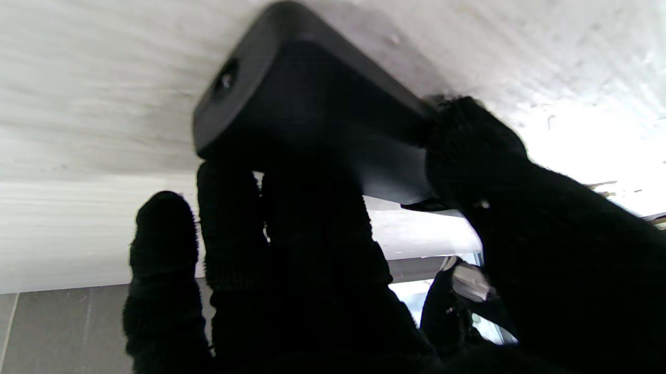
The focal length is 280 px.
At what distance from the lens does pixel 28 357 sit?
0.938ft

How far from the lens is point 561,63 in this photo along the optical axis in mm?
72

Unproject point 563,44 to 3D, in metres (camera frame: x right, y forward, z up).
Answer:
(0.055, 0.066, 0.034)

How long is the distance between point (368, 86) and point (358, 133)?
0.01 m

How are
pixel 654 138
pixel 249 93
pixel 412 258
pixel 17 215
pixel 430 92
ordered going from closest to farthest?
pixel 249 93
pixel 430 92
pixel 17 215
pixel 654 138
pixel 412 258

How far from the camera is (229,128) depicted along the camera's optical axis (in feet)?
0.20

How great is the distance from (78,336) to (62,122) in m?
0.38

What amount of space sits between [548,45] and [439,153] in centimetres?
3.4

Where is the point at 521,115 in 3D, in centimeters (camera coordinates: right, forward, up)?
(6.5, 9.5, 2.4)

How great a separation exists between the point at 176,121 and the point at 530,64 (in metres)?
0.09

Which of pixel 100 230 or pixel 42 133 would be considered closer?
pixel 42 133

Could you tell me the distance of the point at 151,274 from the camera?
0.08 metres

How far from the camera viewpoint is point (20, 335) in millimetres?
288

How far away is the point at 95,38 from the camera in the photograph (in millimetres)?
47

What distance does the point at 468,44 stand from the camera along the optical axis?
62 mm

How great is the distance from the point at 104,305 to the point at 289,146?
0.40 m

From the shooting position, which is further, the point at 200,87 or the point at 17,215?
the point at 17,215

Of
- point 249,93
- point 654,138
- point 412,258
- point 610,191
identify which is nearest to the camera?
point 249,93

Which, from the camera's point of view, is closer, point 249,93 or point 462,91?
point 249,93

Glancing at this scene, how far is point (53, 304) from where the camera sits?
309 millimetres

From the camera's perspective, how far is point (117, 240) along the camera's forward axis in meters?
0.17

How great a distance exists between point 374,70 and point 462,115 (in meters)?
0.03

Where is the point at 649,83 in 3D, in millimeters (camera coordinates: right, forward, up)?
(102, 88, 33)
